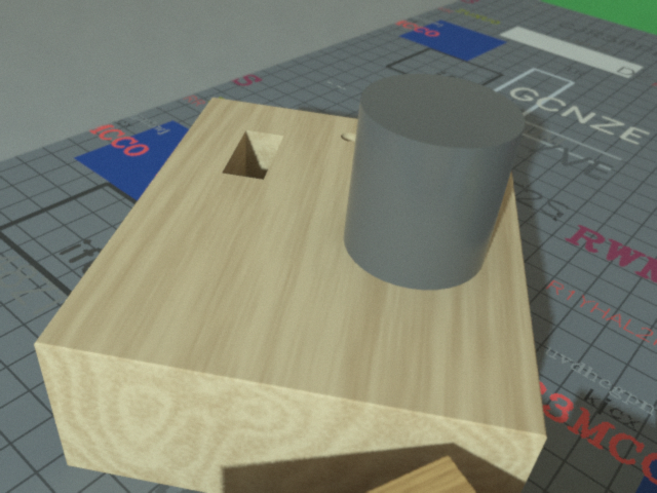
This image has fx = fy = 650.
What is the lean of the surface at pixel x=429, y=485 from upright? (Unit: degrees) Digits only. 90
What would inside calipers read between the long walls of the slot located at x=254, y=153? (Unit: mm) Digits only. 18
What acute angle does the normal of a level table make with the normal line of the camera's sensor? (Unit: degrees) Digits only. 52
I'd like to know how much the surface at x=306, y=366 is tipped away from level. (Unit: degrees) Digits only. 0
